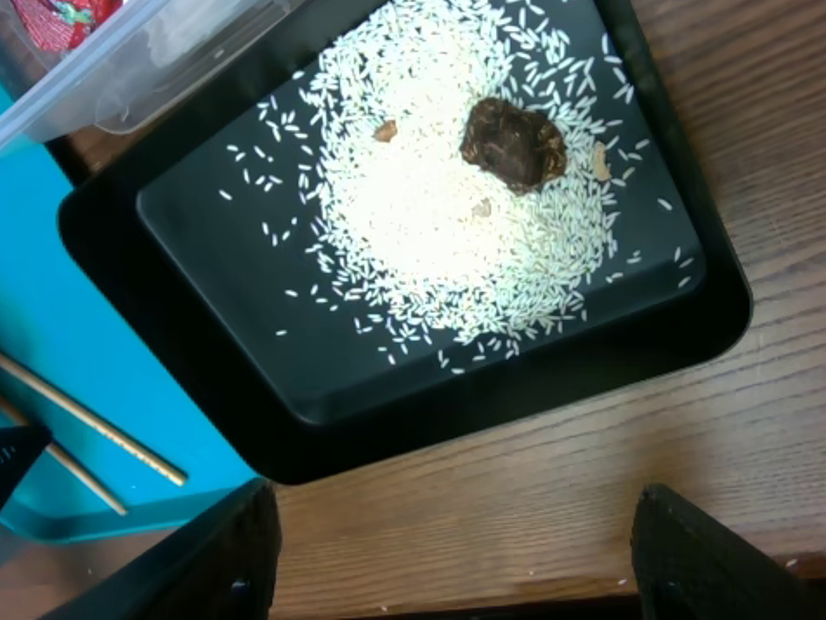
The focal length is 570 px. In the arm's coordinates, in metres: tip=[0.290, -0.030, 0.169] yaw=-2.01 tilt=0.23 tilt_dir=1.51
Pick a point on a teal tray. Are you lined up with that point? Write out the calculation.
Teal tray: at (4, 282)
Where the gripper would land: (542, 193)
Offset right in the picture ≈ -0.330 m
Offset up in the picture ≈ -0.085 m
Picture right, in the arm's axes = (cos(yaw), sin(yaw)) = (cos(-2.01), sin(-2.01)) = (-0.425, -0.905)
Picture up, in the arm's axes = (-sin(yaw), cos(yaw)) = (0.905, -0.425)
Move = offset right × picture right + offset up × picture up = -0.330 × (-0.425, -0.905) + (-0.085) × (0.905, -0.425) = (0.063, 0.335) m
New position = tip + move = (0.290, -0.030) + (0.063, 0.335) = (0.353, 0.305) m
Distance to move = √(0.063² + 0.335²) = 0.341 m
Lined up (within 0.02 m)? 0.341 ≥ 0.02, so no
